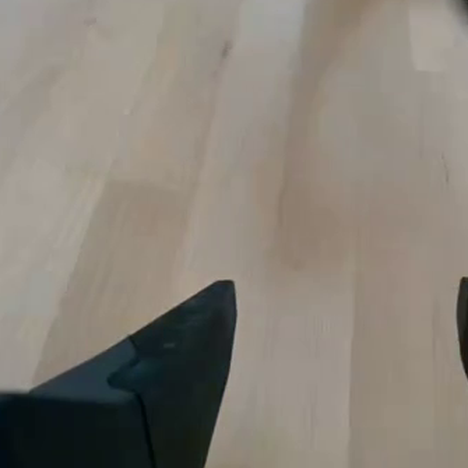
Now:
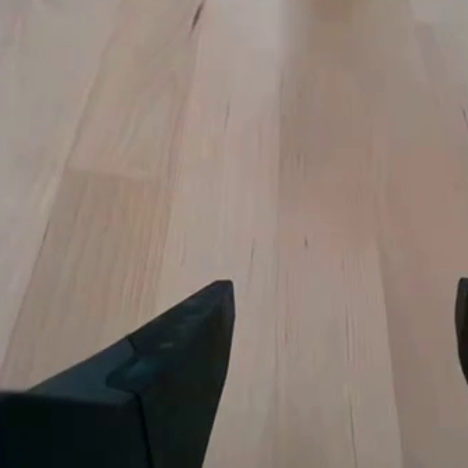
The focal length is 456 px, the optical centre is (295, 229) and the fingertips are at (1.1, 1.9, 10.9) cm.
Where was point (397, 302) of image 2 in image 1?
[364, 315]
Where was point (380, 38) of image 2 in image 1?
[383, 82]
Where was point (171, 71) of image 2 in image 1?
[200, 98]
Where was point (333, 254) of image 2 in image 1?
[316, 269]
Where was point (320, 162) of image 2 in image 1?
[315, 187]
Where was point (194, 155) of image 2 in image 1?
[213, 173]
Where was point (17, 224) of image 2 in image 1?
[66, 222]
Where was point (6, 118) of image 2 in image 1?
[62, 131]
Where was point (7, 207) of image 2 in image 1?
[59, 208]
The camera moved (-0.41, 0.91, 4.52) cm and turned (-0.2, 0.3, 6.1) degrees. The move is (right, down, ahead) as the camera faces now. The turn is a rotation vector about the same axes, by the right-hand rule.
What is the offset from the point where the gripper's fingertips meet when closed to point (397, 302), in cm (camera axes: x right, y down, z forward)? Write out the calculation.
In image 1: (364, 315)
Lens distortion: small
Without the rotation = (364, 315) rotated by (0.2, -0.3, -6.1) degrees = (370, 306)
Disparity in x = 370 - 397 = -27 px
Pixels from centre = 370 - 295 = 75 px
Depth = (focal length * move right - pixels from centre * move ahead) / disparity = (456 * (-0.41) - 75 * 4.52) / (-27) = (-186.96 - 339) / (-27) = -525.96 / (-27) = 19.5 cm
Right of the camera = (x - centre x) * depth / focal length = (397 - 295) * 19.5 / 456 = 4.4 cm
Down from the camera = (y - centre y) * depth / focal length = (302 - 229) * 19.5 / 456 = 3.1 cm
Offset = (right, down, depth) - fingertips = (4.4, 3.1, 19.5) - (1.1, 1.9, 10.9) = (3.3, 1.2, 8.6) cm
Would closing now pinch that exact spot? no
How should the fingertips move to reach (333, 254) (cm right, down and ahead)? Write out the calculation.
In image 1: (316, 269)
Lens distortion: small
Without the rotation = (316, 269) rotated by (0.2, -0.3, -6.1) degrees = (318, 265)
Disparity in x = 318 - 333 = -15 px
Pixels from centre = 318 - 295 = 23 px
Depth = (focal length * move right - pixels from centre * move ahead) / disparity = (456 * (-0.41) - 23 * 4.52) / (-15) = (-186.96 - 103.96) / (-15) = -290.92 / (-15) = 19.4 cm
Right of the camera = (x - centre x) * depth / focal length = (333 - 295) * 19.4 / 456 = 1.6 cm
Down from the camera = (y - centre y) * depth / focal length = (254 - 229) * 19.4 / 456 = 1.1 cm
Offset = (right, down, depth) - fingertips = (1.6, 1.1, 19.4) - (1.1, 1.9, 10.9) = (0.5, -0.8, 8.5) cm
Would closing now pinch that exact spot? no
